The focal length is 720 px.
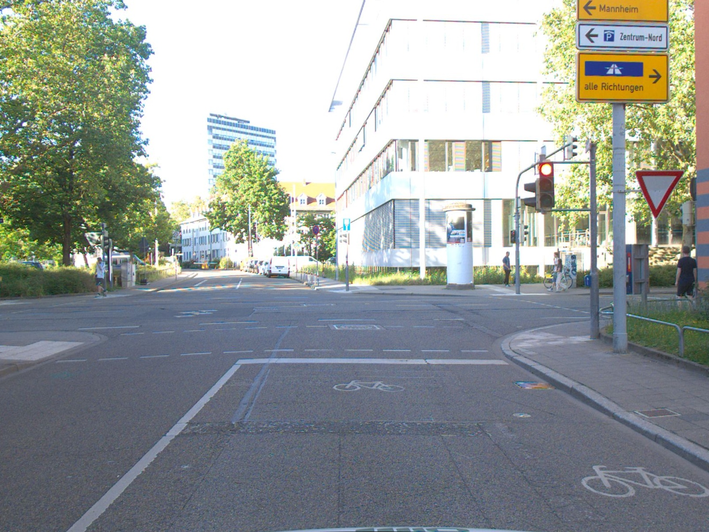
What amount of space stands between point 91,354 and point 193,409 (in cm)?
642

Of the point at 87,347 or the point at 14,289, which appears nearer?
the point at 87,347

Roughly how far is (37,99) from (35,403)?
2487 cm

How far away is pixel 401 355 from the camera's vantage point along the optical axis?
39.0 feet

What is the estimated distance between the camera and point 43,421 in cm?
751

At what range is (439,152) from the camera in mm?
52208

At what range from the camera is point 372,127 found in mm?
57256

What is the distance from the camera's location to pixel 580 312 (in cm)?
2022

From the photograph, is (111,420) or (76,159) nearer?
(111,420)

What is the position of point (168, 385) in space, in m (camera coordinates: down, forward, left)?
(1.48, 9.38, 2.42)

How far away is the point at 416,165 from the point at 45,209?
23637 millimetres

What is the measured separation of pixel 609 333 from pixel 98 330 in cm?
1188

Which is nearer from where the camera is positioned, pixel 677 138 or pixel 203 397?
pixel 203 397

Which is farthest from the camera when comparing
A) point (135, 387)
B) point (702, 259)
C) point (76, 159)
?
point (76, 159)

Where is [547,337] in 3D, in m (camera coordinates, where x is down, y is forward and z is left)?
(1.36, 14.16, -3.86)

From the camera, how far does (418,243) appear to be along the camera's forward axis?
47.2 metres

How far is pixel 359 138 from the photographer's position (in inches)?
2622

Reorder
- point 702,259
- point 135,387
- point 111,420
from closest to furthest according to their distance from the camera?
point 111,420
point 135,387
point 702,259

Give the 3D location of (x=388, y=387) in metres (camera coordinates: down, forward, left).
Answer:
(1.45, 8.99, -0.43)

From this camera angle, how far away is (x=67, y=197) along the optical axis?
41141mm

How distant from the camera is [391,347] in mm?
12895

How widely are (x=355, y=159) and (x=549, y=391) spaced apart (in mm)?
64051

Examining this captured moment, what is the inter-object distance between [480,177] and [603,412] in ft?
134
